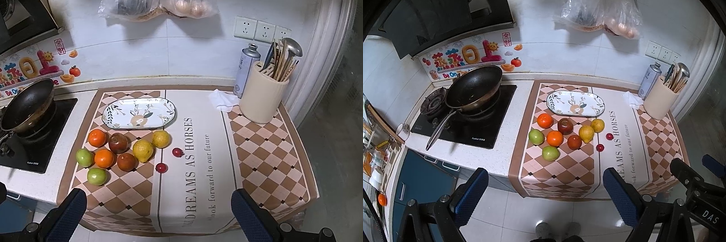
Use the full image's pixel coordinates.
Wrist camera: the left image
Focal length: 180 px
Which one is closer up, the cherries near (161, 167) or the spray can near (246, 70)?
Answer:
The nearer one is the cherries.
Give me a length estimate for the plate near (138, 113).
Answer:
I make the plate near (138, 113) about 28.4 cm.
